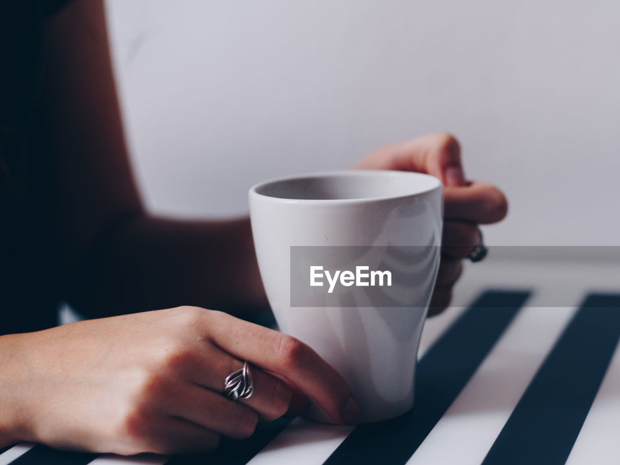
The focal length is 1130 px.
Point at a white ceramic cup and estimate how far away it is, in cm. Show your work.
Position in the image: (353, 241)
Endpoints: (328, 173), (388, 417)
Size in the image = √((388 - 328)² + (417 - 173)²) = 251 px
Real size ≈ 11.0 cm
Distance = focal length × real size / size in the image = 1130 × 11.0 / 251 = 49.5 cm
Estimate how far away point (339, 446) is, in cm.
49.6
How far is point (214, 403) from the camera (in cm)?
48.2
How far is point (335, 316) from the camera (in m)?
0.493
